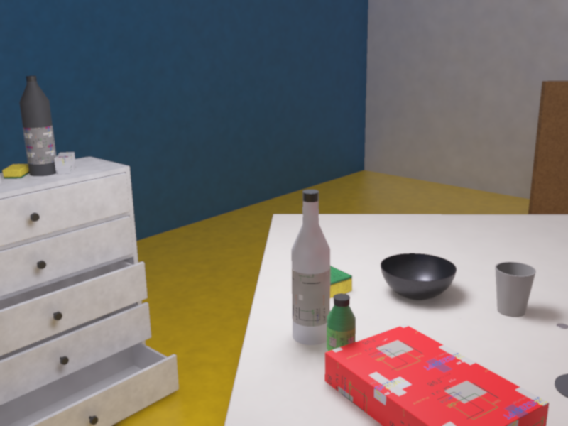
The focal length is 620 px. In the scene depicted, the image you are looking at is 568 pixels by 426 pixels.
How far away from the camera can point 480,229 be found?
1.87m

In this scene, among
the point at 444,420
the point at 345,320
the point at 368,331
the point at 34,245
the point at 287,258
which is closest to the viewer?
the point at 444,420

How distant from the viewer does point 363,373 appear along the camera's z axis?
1015 millimetres

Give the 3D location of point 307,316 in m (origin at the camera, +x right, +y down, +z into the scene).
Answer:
(0.046, 0.199, 1.203)

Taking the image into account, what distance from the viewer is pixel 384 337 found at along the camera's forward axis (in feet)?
3.70

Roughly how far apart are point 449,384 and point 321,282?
1.022 ft

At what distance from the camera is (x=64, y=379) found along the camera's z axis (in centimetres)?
212.2

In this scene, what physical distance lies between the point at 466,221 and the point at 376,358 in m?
1.00

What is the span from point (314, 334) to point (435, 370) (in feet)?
0.89

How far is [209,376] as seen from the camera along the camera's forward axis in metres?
2.29

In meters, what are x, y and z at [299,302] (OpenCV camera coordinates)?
(0.031, 0.173, 1.202)

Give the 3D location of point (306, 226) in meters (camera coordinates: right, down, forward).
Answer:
(0.042, 0.025, 1.174)

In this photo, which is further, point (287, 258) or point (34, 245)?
point (34, 245)

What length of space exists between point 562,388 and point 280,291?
0.64m

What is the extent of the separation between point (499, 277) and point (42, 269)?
4.441 feet

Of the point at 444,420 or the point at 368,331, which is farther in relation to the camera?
the point at 368,331

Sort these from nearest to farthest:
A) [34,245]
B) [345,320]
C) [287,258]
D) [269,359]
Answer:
1. [345,320]
2. [269,359]
3. [287,258]
4. [34,245]

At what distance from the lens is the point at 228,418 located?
3.278 ft

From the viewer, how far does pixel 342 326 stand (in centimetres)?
109.7

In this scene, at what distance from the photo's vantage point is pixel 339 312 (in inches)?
43.35

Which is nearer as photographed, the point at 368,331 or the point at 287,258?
the point at 368,331

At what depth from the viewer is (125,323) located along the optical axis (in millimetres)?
2129

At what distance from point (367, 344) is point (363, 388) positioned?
116mm
